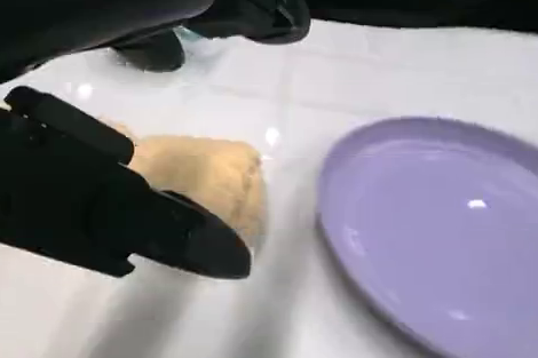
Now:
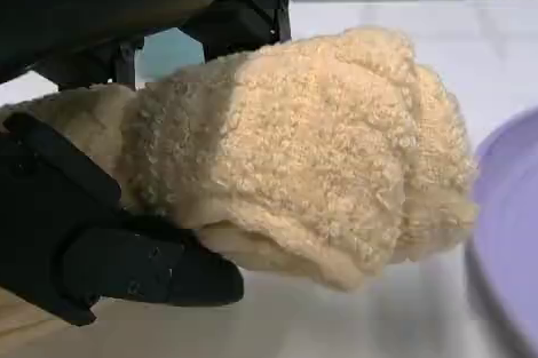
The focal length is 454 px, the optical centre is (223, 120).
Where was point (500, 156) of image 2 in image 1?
[346, 148]
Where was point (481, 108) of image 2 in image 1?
[349, 115]
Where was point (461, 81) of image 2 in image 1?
[342, 95]
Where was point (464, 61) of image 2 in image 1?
[348, 80]
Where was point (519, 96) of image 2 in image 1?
[374, 110]
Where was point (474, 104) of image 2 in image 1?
[345, 112]
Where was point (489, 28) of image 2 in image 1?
[371, 56]
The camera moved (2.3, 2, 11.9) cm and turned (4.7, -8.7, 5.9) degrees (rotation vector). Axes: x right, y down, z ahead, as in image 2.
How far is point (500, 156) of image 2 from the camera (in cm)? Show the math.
Same point in image 1: (346, 148)
Lens distortion: small
Without the rotation = (346, 148) rotated by (-4.7, 8.7, -5.9) degrees = (429, 171)
Disparity in x = 429 − 500 = -71 px
Pixels from centre = 429 − 223 = 206 px
Depth = (focal length × move right − pixels from centre × move ahead) ÷ disparity = (454 × 2.3 − 206 × 11.9) ÷ (-71) = (1044.2 − 2451.4) ÷ (-71) = -1407.2 ÷ (-71) = 19.8 cm
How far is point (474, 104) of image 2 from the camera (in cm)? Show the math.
Same point in image 1: (345, 112)
Lens distortion: small
Without the rotation = (345, 112) rotated by (-4.7, 8.7, -5.9) degrees = (423, 133)
Disparity in x = 423 − 474 = -51 px
Pixels from centre = 423 − 223 = 200 px
Depth = (focal length × move right − pixels from centre × move ahead) ÷ disparity = (454 × 2.3 − 200 × 11.9) ÷ (-51) = (1044.2 − 2380) ÷ (-51) = -1335.8 ÷ (-51) = 26.2 cm
